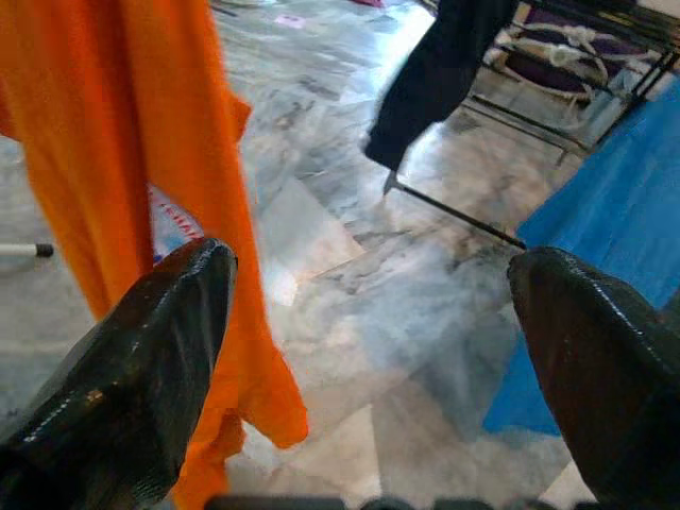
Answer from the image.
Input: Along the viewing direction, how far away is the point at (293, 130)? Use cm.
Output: Maybe 129.9 cm.
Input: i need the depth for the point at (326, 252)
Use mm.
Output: The depth is 1002 mm.
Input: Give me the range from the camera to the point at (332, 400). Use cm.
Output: Roughly 78.1 cm from the viewpoint.
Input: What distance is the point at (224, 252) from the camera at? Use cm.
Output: The depth is 9.6 cm.
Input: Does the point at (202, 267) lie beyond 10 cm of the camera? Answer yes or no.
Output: no
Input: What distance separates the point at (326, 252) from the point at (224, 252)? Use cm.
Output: About 90.6 cm, straight-line.
